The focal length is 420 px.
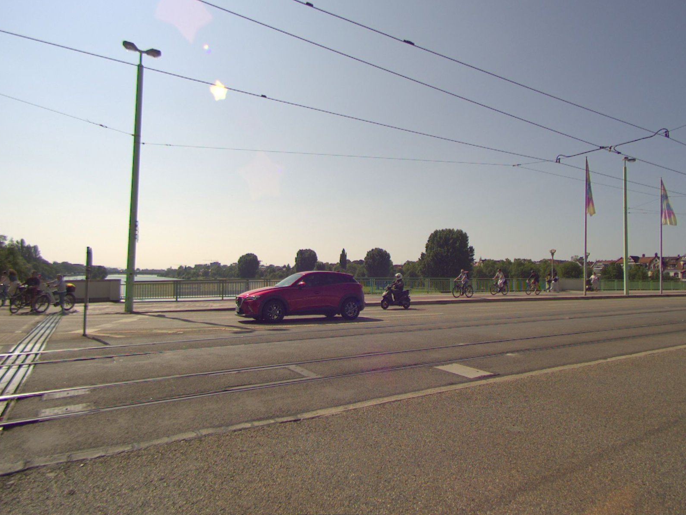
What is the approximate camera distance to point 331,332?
933 cm

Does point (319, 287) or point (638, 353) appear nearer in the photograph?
point (638, 353)

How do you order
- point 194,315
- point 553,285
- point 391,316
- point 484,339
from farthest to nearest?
point 553,285 → point 194,315 → point 391,316 → point 484,339

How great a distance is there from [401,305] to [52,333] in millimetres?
12671

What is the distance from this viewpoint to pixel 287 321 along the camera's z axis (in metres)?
11.5

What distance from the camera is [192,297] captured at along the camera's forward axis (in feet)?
71.3

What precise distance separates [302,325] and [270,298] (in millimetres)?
2385

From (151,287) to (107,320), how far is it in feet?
33.4

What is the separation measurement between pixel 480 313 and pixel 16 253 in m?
48.7

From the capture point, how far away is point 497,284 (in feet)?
97.4

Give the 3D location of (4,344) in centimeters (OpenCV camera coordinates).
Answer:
(-629, 156, 773)

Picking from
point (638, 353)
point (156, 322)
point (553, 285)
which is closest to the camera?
point (638, 353)

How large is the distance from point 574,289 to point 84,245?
3244 cm

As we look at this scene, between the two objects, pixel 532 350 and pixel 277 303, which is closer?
pixel 532 350

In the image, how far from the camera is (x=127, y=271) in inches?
680

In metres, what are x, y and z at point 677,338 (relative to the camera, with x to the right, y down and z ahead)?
(6.98, 1.63, 8.99)

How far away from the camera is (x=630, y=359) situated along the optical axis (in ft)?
22.8

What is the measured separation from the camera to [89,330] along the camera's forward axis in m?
9.86

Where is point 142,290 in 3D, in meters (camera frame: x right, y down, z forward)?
(-10.52, 1.65, 21.90)

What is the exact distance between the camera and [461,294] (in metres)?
24.1

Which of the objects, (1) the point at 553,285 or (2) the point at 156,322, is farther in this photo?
(1) the point at 553,285

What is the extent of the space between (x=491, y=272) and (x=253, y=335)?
91.7 feet

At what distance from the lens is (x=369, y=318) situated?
1245 cm
